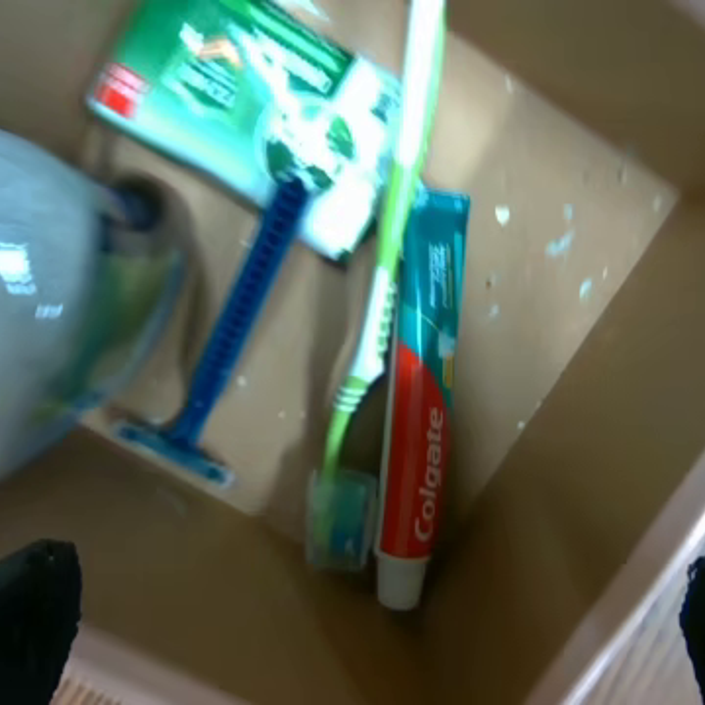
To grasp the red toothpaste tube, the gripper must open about 0.02 meters.
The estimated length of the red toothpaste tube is 0.14 meters.
